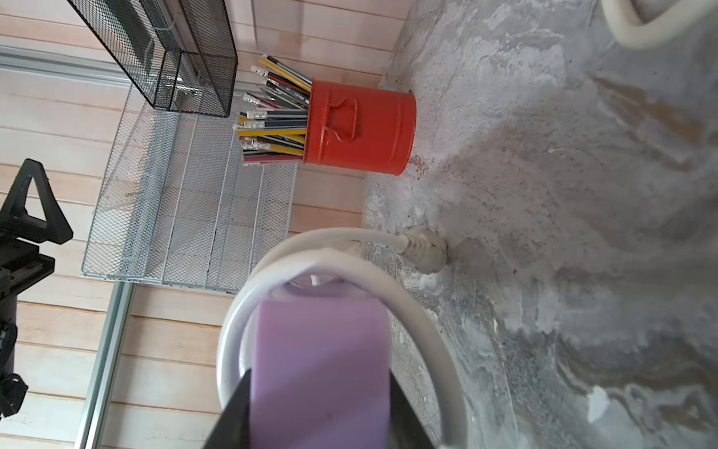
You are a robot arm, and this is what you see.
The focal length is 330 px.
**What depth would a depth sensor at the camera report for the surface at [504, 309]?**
18.2 cm.

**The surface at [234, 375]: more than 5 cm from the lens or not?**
Yep.

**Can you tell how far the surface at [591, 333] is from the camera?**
13.2 cm.

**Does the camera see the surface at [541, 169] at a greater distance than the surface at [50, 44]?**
Nope.

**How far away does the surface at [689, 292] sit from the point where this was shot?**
10.3 cm.

